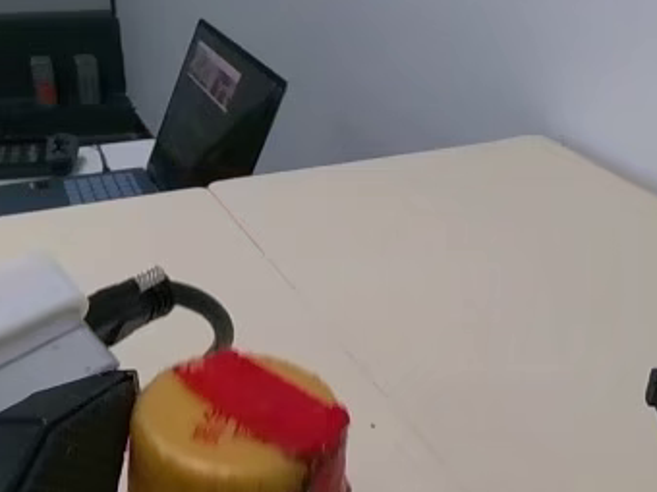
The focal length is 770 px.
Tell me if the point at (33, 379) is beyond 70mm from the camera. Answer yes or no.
yes
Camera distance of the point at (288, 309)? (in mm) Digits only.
537
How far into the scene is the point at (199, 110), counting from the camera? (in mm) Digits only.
986
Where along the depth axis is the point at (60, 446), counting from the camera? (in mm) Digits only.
74
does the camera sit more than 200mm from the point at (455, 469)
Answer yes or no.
yes
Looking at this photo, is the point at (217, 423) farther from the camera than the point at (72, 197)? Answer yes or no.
no
